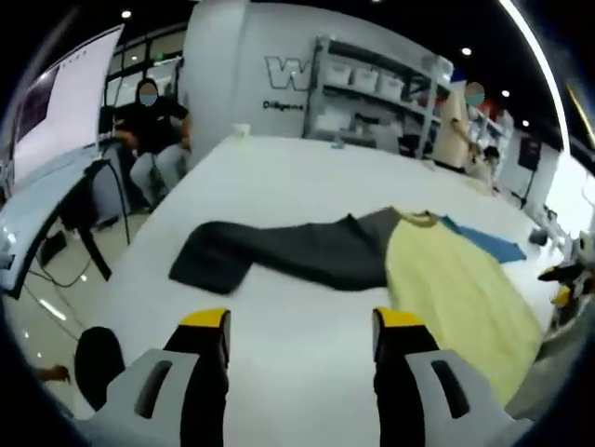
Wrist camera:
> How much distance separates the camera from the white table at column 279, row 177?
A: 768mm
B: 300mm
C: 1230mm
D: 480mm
D
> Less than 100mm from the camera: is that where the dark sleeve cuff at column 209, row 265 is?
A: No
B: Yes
A
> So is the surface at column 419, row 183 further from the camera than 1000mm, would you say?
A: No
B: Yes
A
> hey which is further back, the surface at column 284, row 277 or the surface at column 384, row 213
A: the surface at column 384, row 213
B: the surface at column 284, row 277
A
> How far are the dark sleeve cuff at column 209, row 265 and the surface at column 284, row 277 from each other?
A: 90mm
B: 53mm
A
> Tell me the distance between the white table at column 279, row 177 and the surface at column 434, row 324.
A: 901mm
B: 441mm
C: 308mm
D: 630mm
B
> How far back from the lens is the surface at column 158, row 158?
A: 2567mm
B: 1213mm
B
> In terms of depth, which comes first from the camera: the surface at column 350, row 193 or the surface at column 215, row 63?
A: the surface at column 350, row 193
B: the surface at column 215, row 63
A
